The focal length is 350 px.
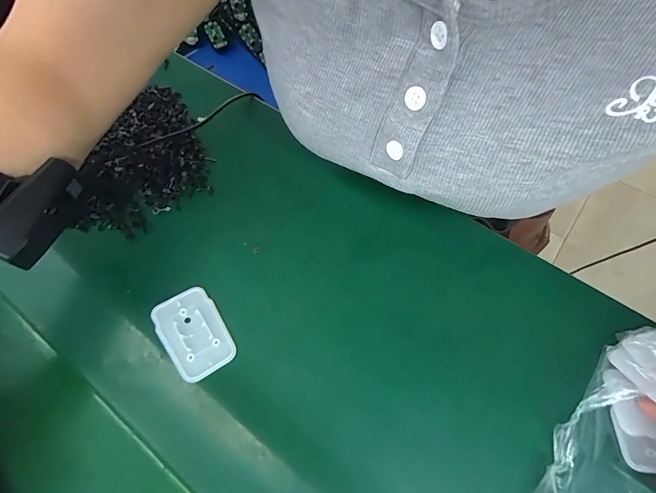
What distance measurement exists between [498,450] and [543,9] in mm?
261

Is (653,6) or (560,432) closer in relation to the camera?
(653,6)

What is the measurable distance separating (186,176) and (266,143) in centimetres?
9.0

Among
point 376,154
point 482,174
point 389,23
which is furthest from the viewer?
point 376,154

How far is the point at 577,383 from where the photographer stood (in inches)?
9.88

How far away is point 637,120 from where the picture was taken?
0.161 m

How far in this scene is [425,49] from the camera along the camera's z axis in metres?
0.165

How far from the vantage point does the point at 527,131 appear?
0.176m

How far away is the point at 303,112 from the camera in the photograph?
220mm

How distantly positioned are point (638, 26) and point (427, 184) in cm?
10.8

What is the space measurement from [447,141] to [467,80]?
0.032m

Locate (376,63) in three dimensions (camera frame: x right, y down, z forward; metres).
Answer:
(0.025, -0.096, 0.183)

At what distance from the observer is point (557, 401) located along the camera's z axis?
0.246 m

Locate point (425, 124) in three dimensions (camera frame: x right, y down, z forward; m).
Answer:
(0.052, -0.065, 0.186)

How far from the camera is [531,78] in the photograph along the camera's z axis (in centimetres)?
16.0

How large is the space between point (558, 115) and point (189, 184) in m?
0.297

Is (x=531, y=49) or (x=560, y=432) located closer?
(x=531, y=49)

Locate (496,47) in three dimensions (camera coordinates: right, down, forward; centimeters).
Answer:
(7.6, -8.9, 15.6)

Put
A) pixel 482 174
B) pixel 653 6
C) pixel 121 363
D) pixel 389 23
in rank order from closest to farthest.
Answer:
pixel 653 6, pixel 389 23, pixel 482 174, pixel 121 363

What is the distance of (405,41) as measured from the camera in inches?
6.74

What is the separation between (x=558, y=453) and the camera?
23.1 centimetres

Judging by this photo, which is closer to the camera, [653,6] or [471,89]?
[653,6]

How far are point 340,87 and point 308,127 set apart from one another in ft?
0.118
